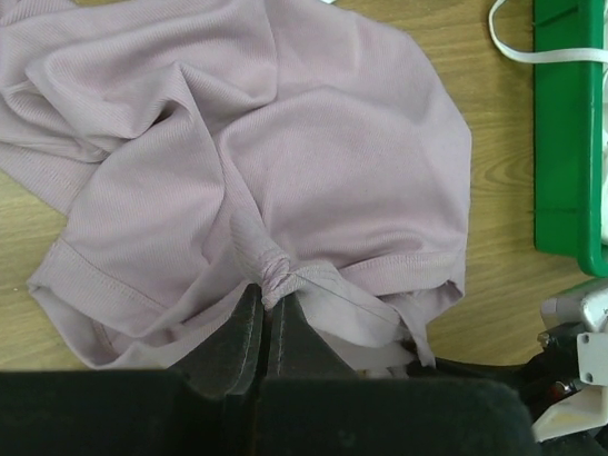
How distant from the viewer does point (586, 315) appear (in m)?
0.174

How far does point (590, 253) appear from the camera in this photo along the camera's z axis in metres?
0.315

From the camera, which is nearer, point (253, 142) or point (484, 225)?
point (253, 142)

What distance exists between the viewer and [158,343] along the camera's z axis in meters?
0.232

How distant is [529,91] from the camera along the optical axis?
0.369 metres

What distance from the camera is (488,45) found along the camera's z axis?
35.3 centimetres

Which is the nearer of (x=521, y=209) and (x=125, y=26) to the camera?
(x=125, y=26)

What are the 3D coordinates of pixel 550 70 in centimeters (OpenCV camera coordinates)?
(19.4, -12.3, 34.8)

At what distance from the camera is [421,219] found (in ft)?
0.920

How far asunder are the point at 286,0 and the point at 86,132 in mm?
136

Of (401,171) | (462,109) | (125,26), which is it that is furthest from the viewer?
(462,109)

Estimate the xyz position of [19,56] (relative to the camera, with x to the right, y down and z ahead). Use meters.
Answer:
(-0.148, -0.089, 0.222)

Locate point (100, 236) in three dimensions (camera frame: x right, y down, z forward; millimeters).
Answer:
(-111, 5, 234)

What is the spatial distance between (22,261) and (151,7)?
0.160 metres

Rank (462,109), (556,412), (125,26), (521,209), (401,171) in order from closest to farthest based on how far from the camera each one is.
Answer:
(556,412) < (125,26) < (401,171) < (462,109) < (521,209)

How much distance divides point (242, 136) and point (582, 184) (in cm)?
24.8

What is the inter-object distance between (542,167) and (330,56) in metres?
0.208

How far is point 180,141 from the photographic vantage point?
9.24 inches

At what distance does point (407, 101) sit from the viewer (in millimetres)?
285

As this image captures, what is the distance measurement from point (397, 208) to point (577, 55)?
175mm

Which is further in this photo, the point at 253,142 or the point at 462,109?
the point at 462,109

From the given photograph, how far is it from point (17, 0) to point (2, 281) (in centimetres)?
15.2

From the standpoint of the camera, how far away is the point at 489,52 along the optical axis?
35.3 centimetres
